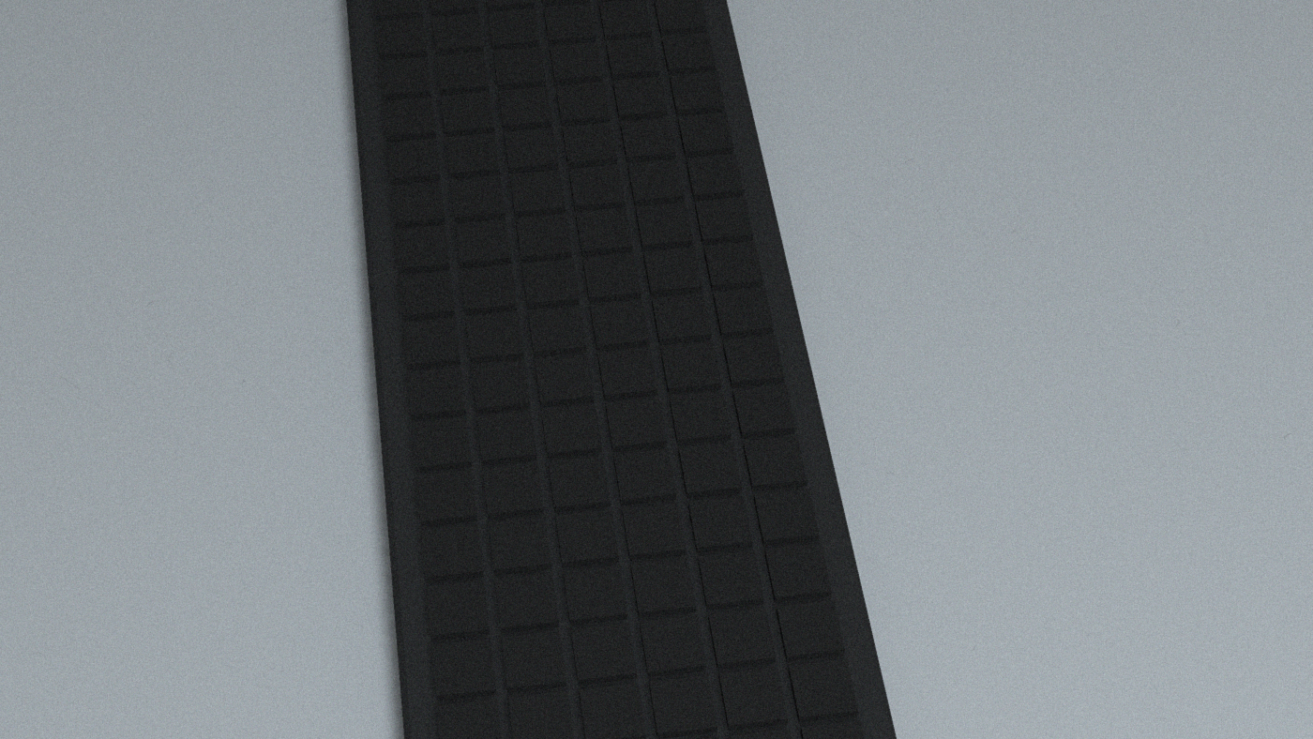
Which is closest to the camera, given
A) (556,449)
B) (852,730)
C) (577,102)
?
(852,730)

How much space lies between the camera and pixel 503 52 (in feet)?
2.48

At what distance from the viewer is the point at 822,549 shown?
0.64 metres

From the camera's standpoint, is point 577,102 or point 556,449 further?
point 577,102

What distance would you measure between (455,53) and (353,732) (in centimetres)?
25.1

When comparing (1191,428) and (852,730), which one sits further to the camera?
(1191,428)

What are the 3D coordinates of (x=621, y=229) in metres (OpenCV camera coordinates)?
(-0.011, -0.044, 0.709)

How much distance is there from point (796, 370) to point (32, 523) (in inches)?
9.00

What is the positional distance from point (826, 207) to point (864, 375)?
70 millimetres

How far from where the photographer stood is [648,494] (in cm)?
64.6

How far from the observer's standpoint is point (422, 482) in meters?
0.65

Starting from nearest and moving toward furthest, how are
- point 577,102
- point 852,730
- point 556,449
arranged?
point 852,730 < point 556,449 < point 577,102

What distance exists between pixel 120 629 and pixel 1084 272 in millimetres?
317

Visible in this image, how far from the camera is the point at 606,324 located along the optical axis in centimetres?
68.5

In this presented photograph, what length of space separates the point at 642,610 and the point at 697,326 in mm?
102

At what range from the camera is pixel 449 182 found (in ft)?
2.38

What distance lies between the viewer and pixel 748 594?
626 mm

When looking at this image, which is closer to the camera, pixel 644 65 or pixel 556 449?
pixel 556 449

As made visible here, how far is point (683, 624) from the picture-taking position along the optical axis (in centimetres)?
62.0

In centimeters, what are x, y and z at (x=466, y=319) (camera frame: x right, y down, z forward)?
(-5.7, -1.5, 68.6)

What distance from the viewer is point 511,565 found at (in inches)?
24.83

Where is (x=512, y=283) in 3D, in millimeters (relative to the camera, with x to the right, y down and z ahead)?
(-44, -26, 695)

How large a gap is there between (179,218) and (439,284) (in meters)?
0.10
